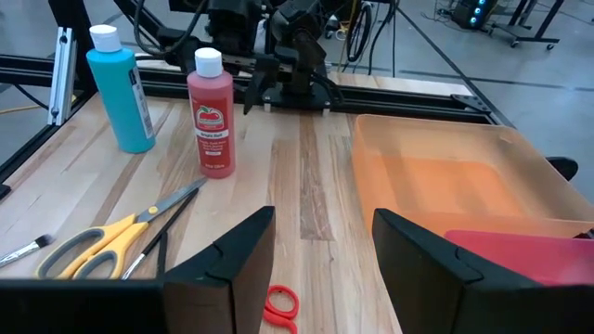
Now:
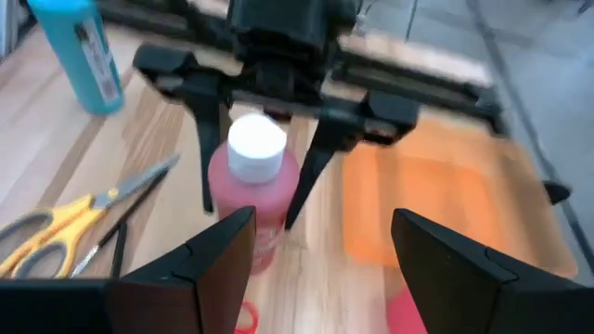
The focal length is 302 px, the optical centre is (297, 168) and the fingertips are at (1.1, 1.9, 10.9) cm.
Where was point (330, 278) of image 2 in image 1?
[362, 264]
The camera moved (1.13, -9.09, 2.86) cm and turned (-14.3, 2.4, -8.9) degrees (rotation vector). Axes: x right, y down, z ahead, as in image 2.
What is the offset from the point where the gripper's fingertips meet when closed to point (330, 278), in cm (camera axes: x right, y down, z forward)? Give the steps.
In image 1: (362, 264)
Lens distortion: small
With the camera's turn undone = (362, 264) rotated by (14.3, -2.4, 8.9) degrees = (337, 193)
Parallax in y = 193 − 278 = -85 px
Pixels from centre = 193 − 168 = 25 px
Depth = (focal length × move down − pixels from centre × move ahead) ÷ parallax = (302 × (-9.09) − 25 × 2.86) ÷ (-85) = (-2745.18 − 71.5) ÷ (-85) = -2816.68 ÷ (-85) = 33.1 cm
Right of the camera = (x − centre x) × depth ÷ focal length = (330 − 297) × 33.1 ÷ 302 = 3.6 cm
Down from the camera = (y − centre y) × depth ÷ focal length = (278 − 168) × 33.1 ÷ 302 = 12.1 cm
From the fingertips = (right, down, depth) − fingertips = (3.6, 12.1, 33.1) − (1.1, 1.9, 10.9) = (2.5, 10.2, 22.2) cm
Would closing now pinch that exact spot? no
